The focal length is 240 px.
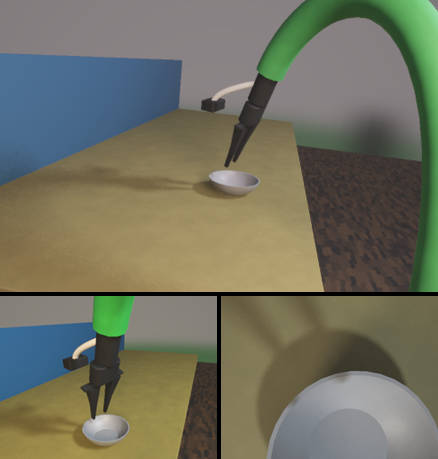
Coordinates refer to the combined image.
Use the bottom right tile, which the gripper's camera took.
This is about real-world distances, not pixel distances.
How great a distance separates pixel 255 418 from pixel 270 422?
0.01 m

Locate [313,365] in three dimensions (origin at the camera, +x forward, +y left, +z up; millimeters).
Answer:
(205, 14, 11)

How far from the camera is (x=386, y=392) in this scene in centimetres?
18.8

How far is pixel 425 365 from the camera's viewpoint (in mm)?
220

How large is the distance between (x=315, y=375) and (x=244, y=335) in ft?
0.23

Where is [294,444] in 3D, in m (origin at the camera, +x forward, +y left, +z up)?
(0.188, 0.028, -0.053)

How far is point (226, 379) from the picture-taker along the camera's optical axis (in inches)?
7.66

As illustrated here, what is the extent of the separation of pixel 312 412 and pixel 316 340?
0.06 metres

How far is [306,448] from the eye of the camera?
0.645 feet

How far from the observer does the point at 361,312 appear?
21.2 centimetres

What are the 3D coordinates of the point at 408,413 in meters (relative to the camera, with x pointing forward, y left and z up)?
(0.192, -0.063, -0.029)

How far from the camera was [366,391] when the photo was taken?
193 millimetres

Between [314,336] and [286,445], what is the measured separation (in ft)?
0.30

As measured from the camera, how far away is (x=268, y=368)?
200 mm

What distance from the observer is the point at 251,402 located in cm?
19.7

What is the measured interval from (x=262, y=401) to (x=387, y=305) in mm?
140

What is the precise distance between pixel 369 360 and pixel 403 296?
2.69 inches

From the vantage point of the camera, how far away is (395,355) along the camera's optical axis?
8.49 inches
